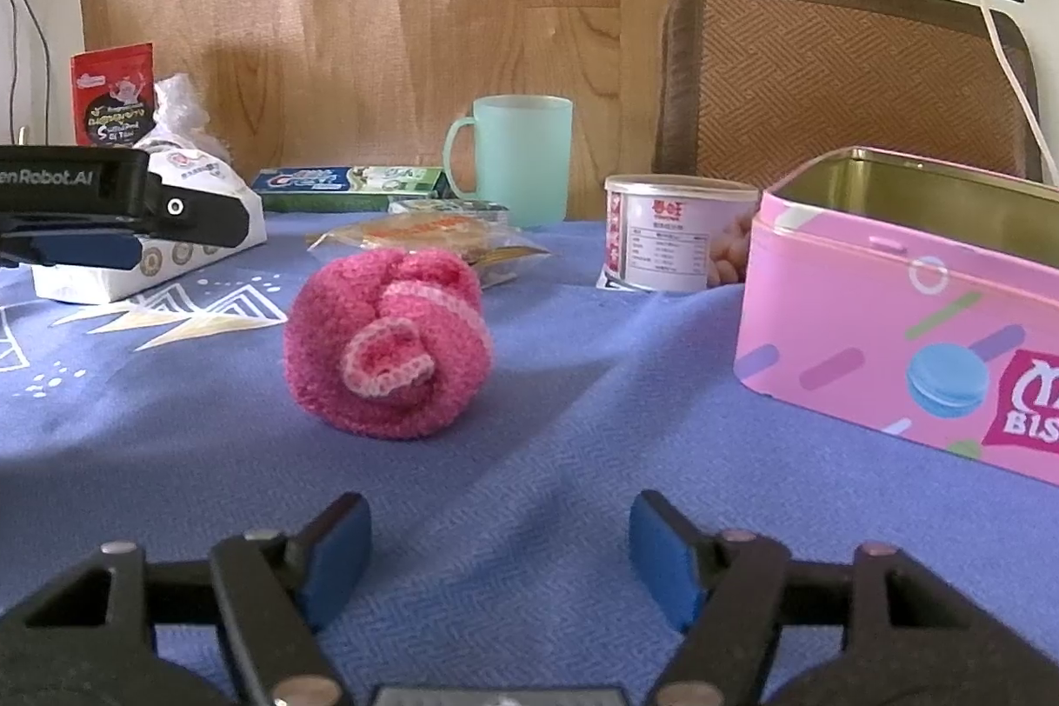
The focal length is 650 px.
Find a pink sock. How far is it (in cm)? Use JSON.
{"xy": [387, 343], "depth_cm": 17.4}
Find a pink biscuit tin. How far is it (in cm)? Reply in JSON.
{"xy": [1001, 320], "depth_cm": 15.2}
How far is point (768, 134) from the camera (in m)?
0.483
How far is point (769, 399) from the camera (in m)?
0.215
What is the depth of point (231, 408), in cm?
21.8
